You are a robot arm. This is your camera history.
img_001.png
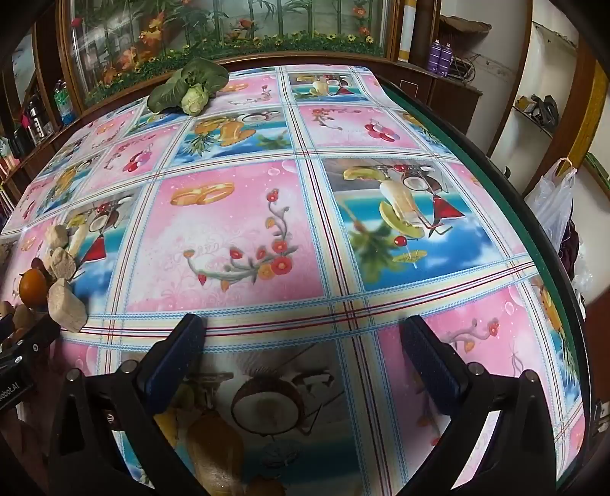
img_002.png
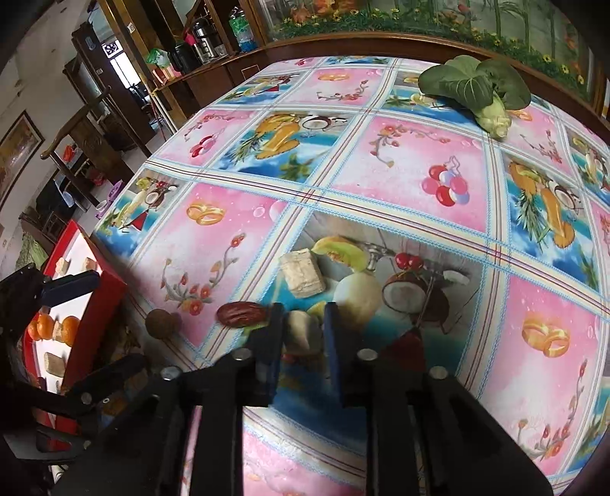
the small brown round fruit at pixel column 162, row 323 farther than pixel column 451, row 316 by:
1.1 in
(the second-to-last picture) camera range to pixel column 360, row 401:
3.6 in
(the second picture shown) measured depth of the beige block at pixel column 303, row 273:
4.9 in
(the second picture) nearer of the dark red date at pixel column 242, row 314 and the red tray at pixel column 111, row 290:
The dark red date
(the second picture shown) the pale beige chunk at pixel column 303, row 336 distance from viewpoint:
4.5 in
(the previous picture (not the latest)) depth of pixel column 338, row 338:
4.3 in
